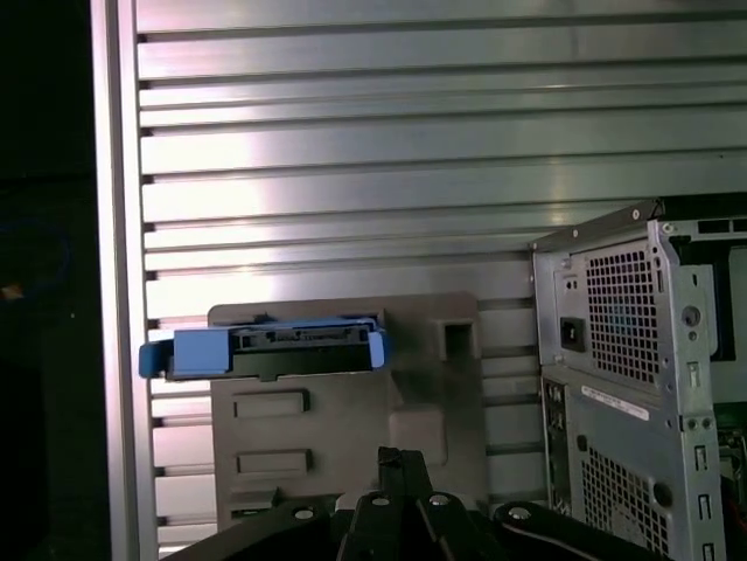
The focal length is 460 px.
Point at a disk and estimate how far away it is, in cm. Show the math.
Pixel: (274, 350)
Edge pixels: (140, 359), (383, 344)
Size in the image = √((383 − 140)² + (359 − 344)²) = 243 px
True size ≈ 11.2 cm
Distance from the camera = focal length × true size / size in the image = 460 × 11.2 / 243 = 21.2 cm
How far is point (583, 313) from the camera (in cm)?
32.7
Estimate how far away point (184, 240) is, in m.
0.379
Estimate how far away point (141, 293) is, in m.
0.376
